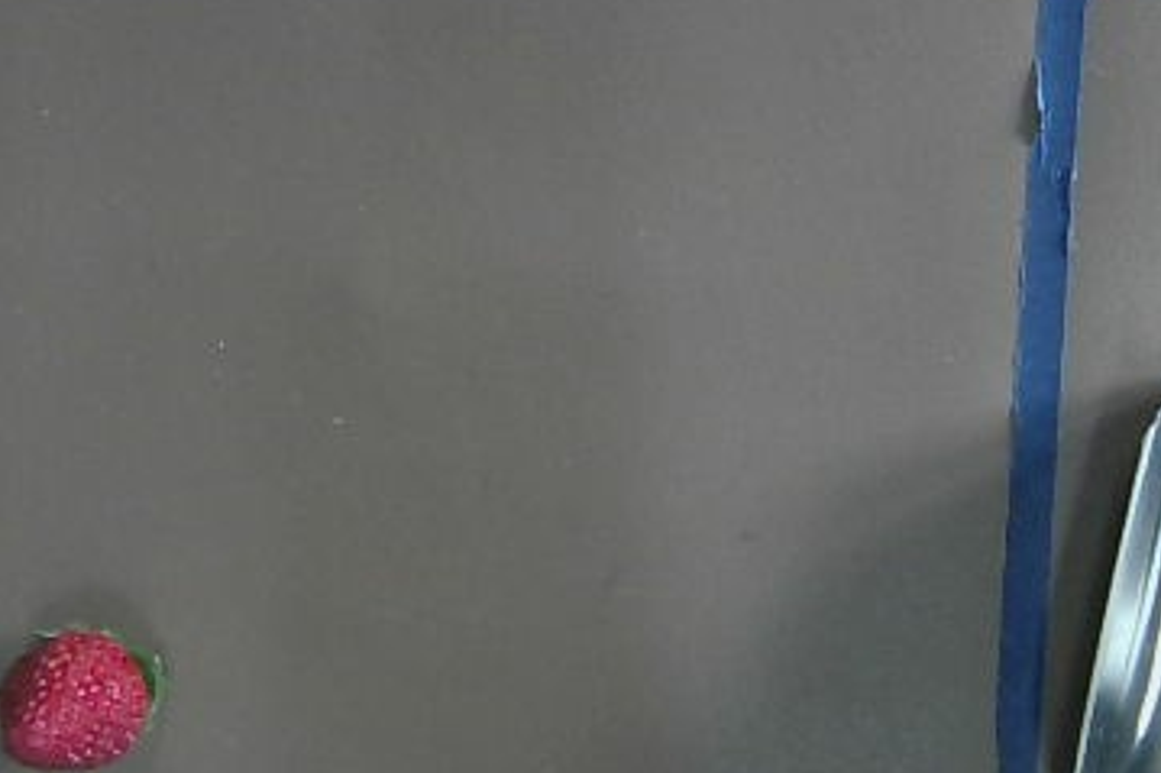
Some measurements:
The true width of the strawberry is three centimetres.
